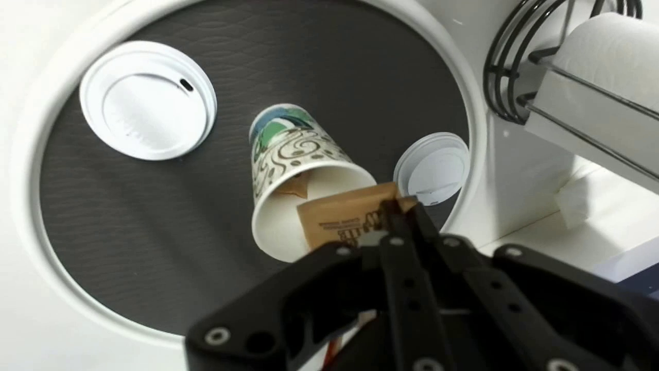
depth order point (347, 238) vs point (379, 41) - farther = point (379, 41)
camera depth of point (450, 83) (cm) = 36.3
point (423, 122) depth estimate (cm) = 38.0
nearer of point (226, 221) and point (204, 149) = point (204, 149)
